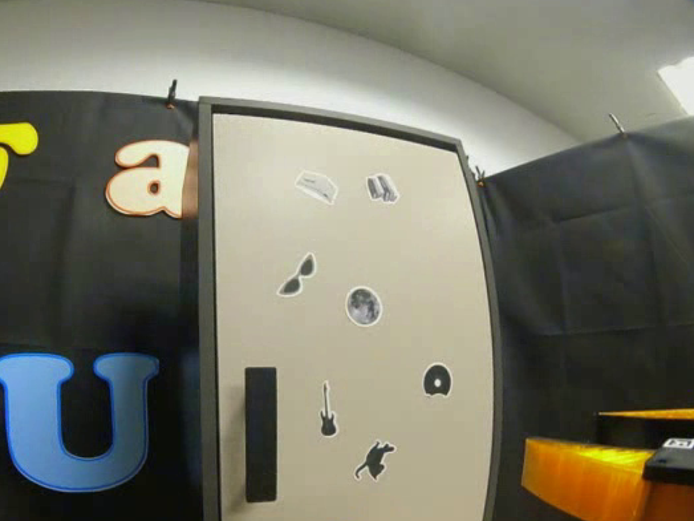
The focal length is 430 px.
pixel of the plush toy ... no plush toy in view
camera-nearest of point x=296, y=273 and the black vertical handle ... the black vertical handle
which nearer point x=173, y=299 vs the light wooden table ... light wooden table not found
cabinet (x, y) ... x=353, y=390
